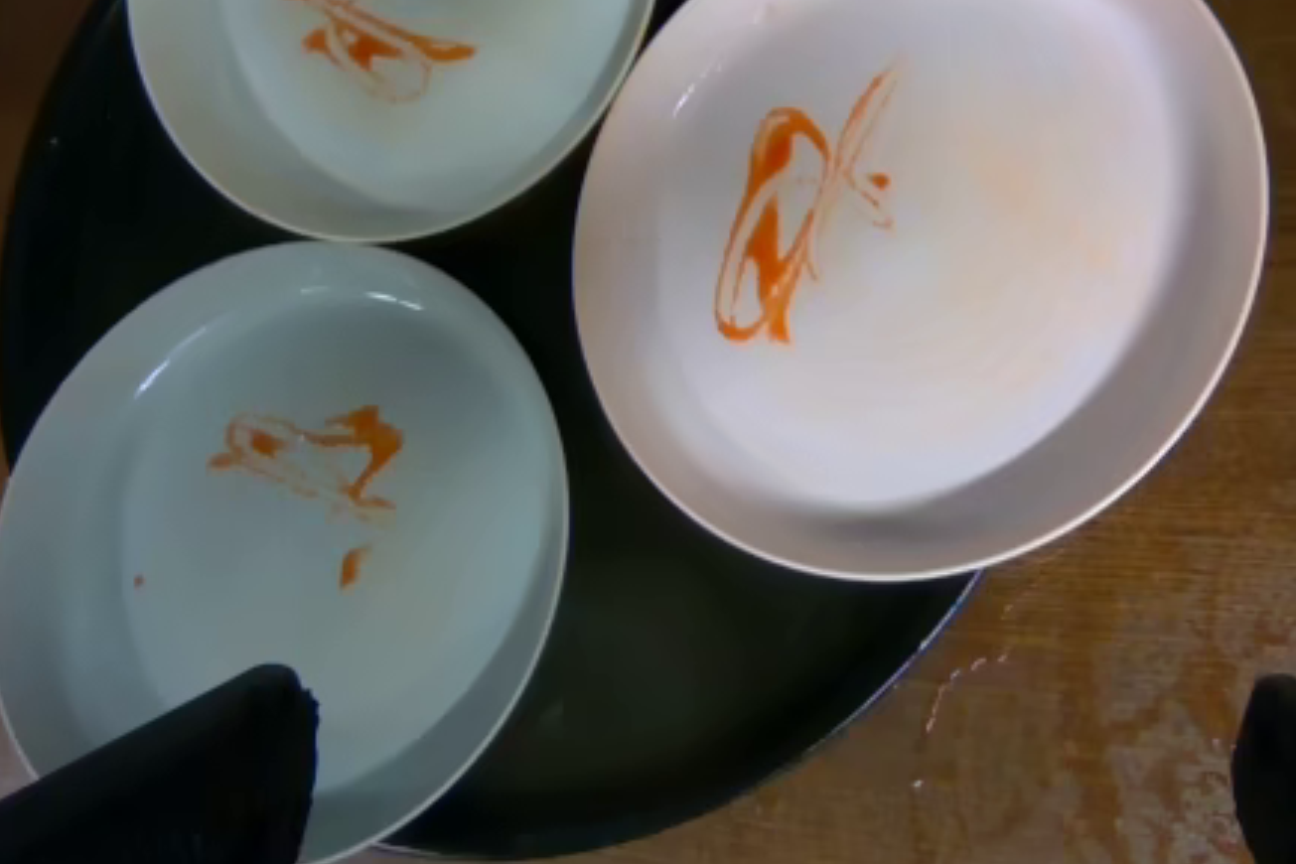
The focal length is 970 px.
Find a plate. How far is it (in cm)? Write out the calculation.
Position in the image: (919, 245)
Endpoints: (579, 233), (1264, 233)
Size in the image = 1264 - 579 = 685 px
True size ~ 18.4 cm
Distance = focal length * true size / size in the image = 970 * 18.4 / 685 = 26.1 cm
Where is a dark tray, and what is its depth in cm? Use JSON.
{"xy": [722, 656], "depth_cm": 28.1}
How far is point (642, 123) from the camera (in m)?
0.29
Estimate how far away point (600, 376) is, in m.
0.28
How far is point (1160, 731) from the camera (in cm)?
25.5
